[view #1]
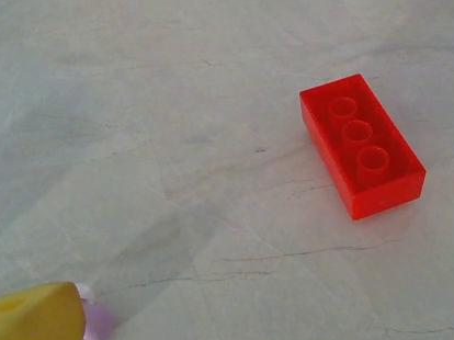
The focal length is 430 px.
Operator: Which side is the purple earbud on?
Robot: left
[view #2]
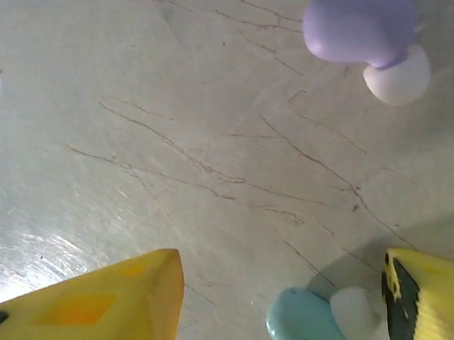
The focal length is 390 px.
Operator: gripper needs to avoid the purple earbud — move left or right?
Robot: left
